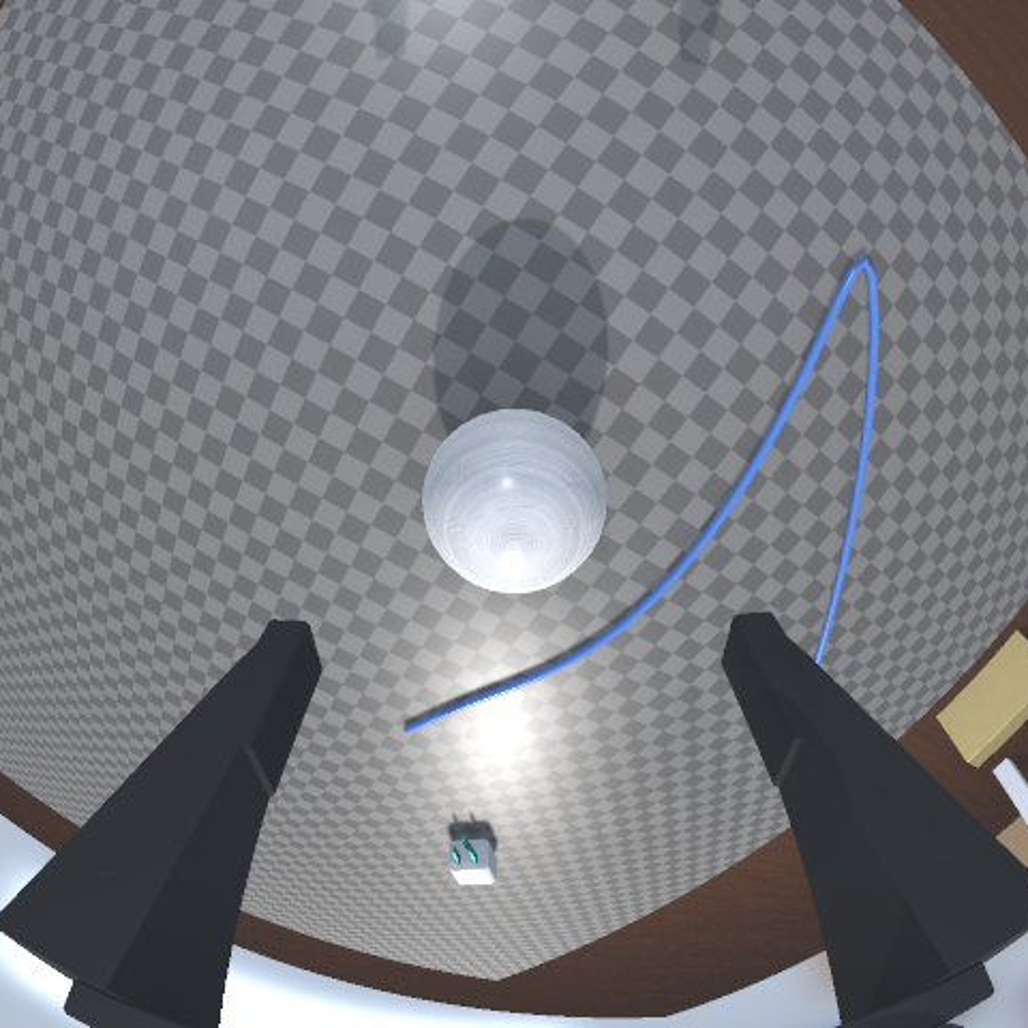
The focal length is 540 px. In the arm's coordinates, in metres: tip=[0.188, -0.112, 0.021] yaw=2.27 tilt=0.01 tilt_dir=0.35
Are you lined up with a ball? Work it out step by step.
Ball: pixel (515, 500)
Spot straight below the gripper: (520, 529)
Error right in the image: about -0.001 m
Error up in the image: about 0.008 m
Image right, in the arm's axes = (cos(yaw), sin(yaw)) = (cos(2.27), sin(2.27)) = (-0.644, 0.765)
Image up, in the arm's axes = (-sin(yaw), cos(yaw)) = (-0.765, -0.644)
Move = error right * image right + error up * image up = -0.001 * (-0.644, 0.765) + 0.008 * (-0.765, -0.644) = (-0.005, -0.006) m
New position = tip + move = (0.188, -0.112) + (-0.005, -0.006) = (0.183, -0.118) m
Distance to move = sqrt((-0.005)^2 + (-0.006)^2) = 0.008 m
Lined up (within 0.02 m)? 0.008 < 0.02, so yes
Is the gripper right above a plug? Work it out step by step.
Plug: pixel (474, 862)
Spot straight below the gripper: (520, 529)
Error right in the image: about -0.039 m
Error up in the image: about -0.299 m
Image right, in the arm's axes = (cos(yaw), sin(yaw)) = (cos(2.27), sin(2.27)) = (-0.644, 0.765)
Image up, in the arm's axes = (-sin(yaw), cos(yaw)) = (-0.765, -0.644)
Move = error right * image right + error up * image up = -0.039 * (-0.644, 0.765) + (-0.299) * (-0.765, -0.644) = (0.254, 0.163) m
New position = tip + move = (0.188, -0.112) + (0.254, 0.163) = (0.442, 0.051) m
Distance to move = sqrt(0.254^2 + 0.163^2) = 0.302 m
Lined up (within 0.02 m)? 0.302 >= 0.02, so no
